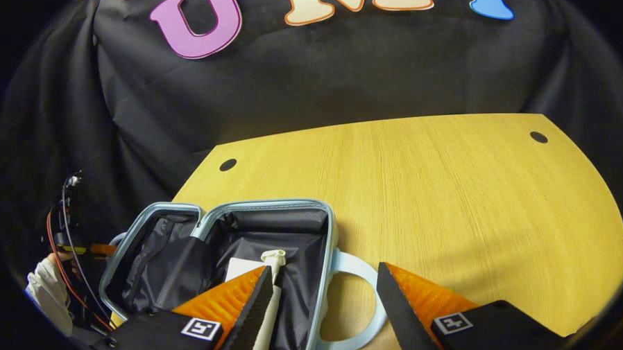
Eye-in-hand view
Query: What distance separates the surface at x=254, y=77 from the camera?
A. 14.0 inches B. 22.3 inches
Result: B
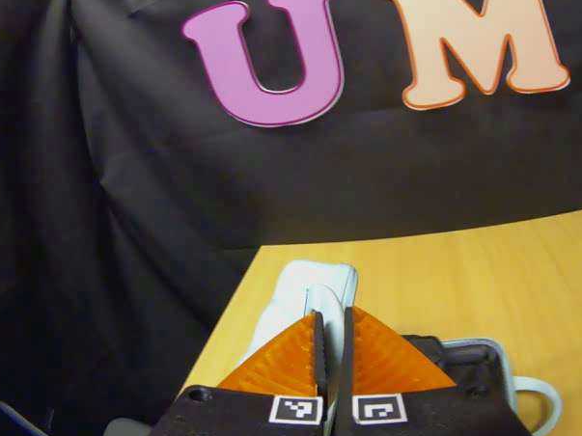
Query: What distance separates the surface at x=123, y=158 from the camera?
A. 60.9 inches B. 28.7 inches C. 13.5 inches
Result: B
